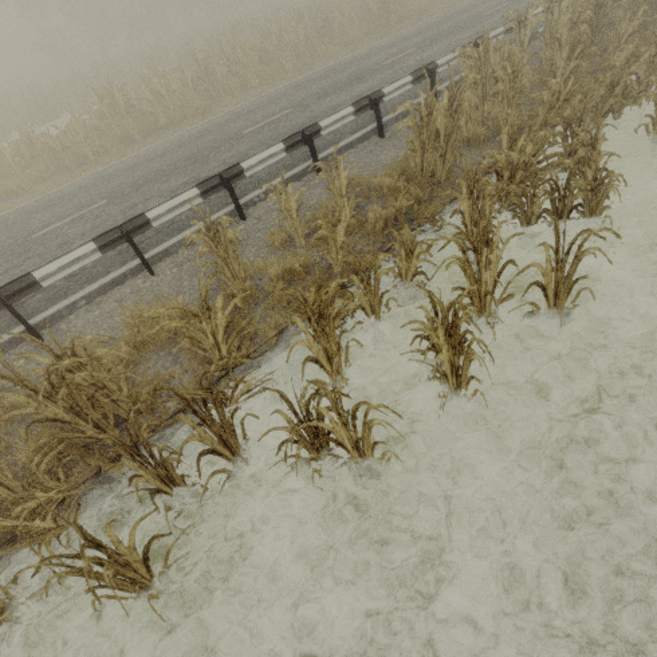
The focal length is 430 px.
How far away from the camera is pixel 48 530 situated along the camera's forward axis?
170 inches

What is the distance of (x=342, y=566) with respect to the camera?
4.12 meters

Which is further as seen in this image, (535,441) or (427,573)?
(535,441)

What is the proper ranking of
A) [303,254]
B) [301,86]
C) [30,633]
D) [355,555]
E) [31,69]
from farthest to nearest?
[31,69]
[301,86]
[303,254]
[30,633]
[355,555]

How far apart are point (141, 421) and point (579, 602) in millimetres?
4853

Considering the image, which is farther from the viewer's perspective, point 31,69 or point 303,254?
point 31,69

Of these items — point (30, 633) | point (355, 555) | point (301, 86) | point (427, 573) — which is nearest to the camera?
point (427, 573)

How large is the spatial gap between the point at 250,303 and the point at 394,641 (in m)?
4.45

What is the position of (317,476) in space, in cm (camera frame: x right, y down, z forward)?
(-12, 169, 490)

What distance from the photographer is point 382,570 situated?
400 centimetres

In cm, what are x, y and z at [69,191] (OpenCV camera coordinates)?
(-714, -380, 1229)

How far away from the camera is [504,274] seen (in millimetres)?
6611

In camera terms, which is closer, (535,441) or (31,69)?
(535,441)

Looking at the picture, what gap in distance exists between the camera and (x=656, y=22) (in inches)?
436

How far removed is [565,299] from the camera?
5.00m

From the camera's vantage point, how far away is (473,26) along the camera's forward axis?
15450 millimetres

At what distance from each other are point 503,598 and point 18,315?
7.28 m

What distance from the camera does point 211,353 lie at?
5427mm

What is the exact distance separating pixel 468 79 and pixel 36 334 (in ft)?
25.6

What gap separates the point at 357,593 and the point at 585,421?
2943 mm

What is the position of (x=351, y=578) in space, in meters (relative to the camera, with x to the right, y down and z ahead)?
(0.23, 2.34, 4.02)

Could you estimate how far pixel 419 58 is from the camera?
544 inches
